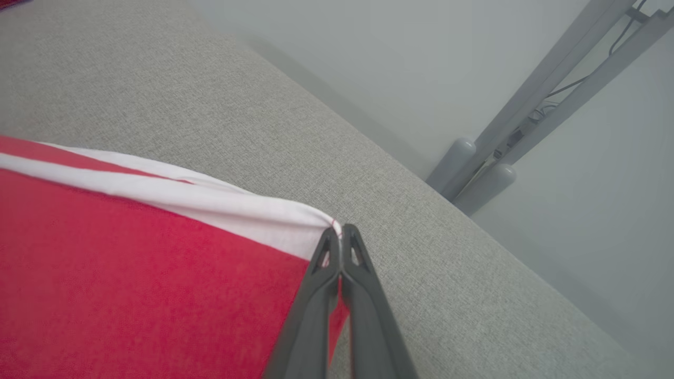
Q: how far between the spot at pixel [153, 138] and the spot at pixel [564, 228]
In inches, please. Reply in plain English.
A: Going straight from the spot at pixel [153, 138] to the spot at pixel [564, 228] covers 20.8 inches.
Q: I'd like to know which is nearer the camera: the spot at pixel [153, 138] or the spot at pixel [595, 283]. Reply in plain English.
A: In this photo, of the spot at pixel [153, 138] and the spot at pixel [595, 283], the one closer to the camera is the spot at pixel [153, 138].
Q: Please give distance of the spot at pixel [595, 283] from the spot at pixel [475, 101]. In inches, please. Reply in plain English.
A: The segment joining the spot at pixel [595, 283] and the spot at pixel [475, 101] has a length of 13.7 inches.
Q: Any idea how far the spot at pixel [526, 82] is from the spot at pixel [208, 159], in inches? Reply in plain English.
A: Between the spot at pixel [526, 82] and the spot at pixel [208, 159], the distance is 14.3 inches.
Q: Find the distance between the spot at pixel [198, 248] and the camera. In inches, please. Reply in plain English.
A: The picture puts the spot at pixel [198, 248] at a depth of 5.5 inches.
Q: Say the depth of the spot at pixel [564, 228]. In inches, please. Reply in plain English.
A: The depth of the spot at pixel [564, 228] is 15.0 inches.
